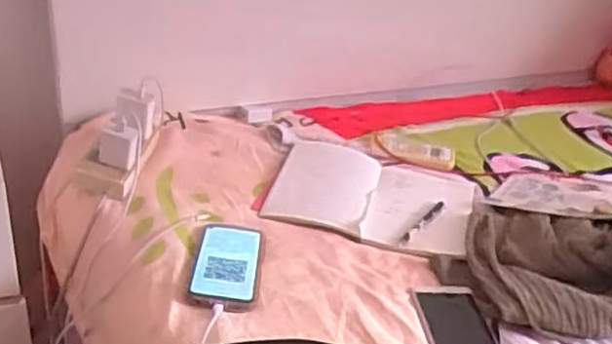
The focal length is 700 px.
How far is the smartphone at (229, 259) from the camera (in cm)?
84.2
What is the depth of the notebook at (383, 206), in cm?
100.0
